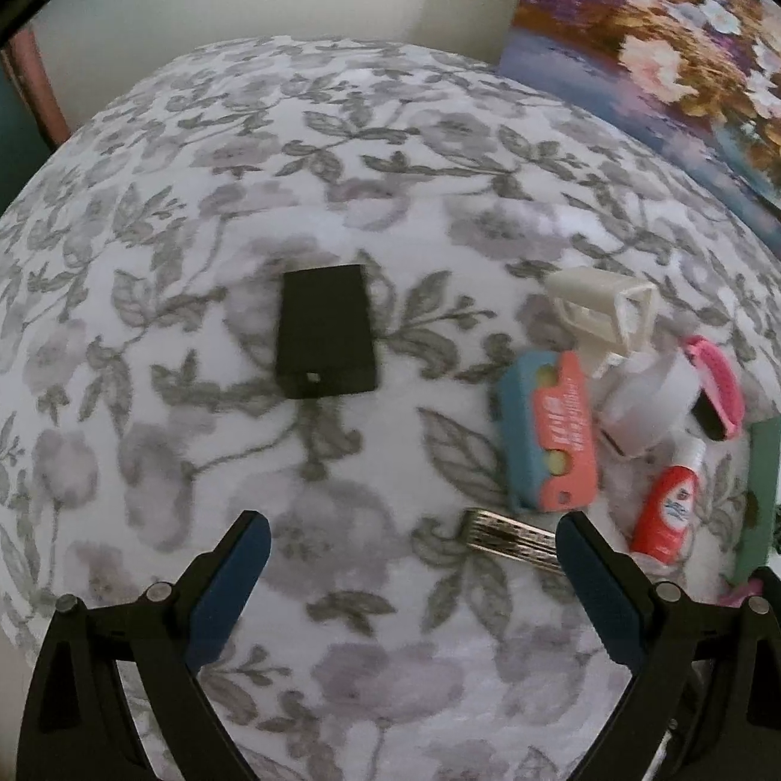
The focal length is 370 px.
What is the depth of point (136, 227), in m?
0.18
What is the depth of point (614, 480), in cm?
16.3
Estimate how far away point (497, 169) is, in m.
0.21
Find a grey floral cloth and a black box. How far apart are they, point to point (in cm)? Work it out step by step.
Grey floral cloth: pixel (110, 419), depth ≈ 14.7 cm
Black box: pixel (323, 343), depth ≈ 13.8 cm
Gap in the image plane ≈ 12.8 cm
Depth gap = 14.7 - 13.8 = 0.9 cm
Straight-line distance = sqrt(gap in the image plane^2 + depth gap^2) = sqrt(12.8^2 + 0.9^2) = 12.8 cm
